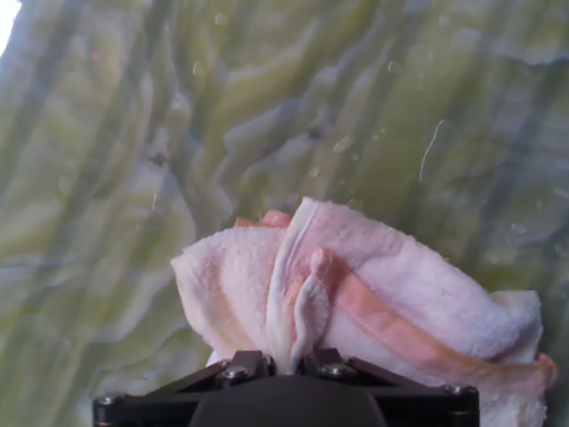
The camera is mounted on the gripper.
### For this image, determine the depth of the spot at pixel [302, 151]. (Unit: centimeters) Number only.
27.9

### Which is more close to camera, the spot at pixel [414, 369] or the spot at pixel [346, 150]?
spot at pixel [414, 369]

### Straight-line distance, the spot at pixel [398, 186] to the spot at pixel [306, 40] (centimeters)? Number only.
9.0

